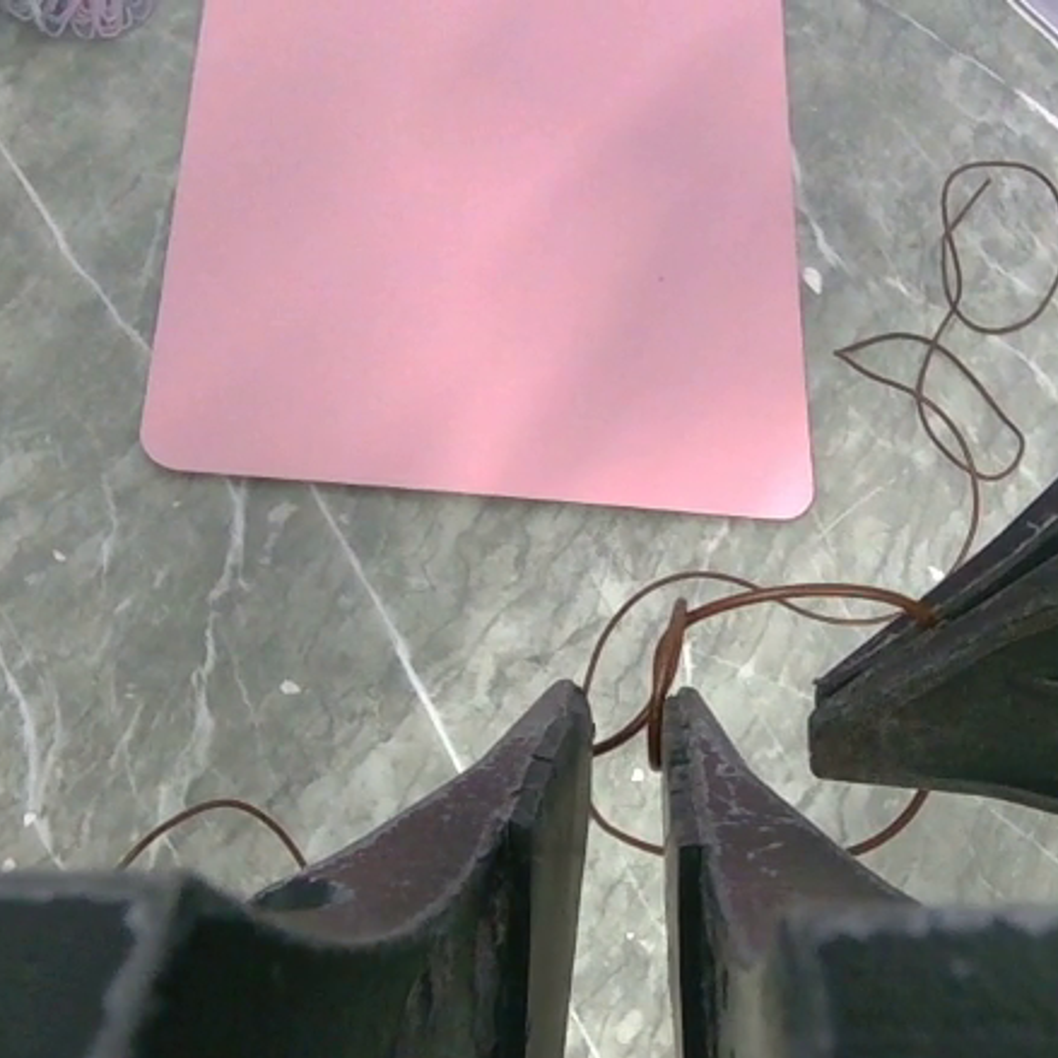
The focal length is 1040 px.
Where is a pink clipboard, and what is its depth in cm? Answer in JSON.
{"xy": [480, 290], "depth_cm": 35.7}
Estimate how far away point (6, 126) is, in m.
0.330
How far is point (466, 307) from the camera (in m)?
0.354
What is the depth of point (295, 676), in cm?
30.8
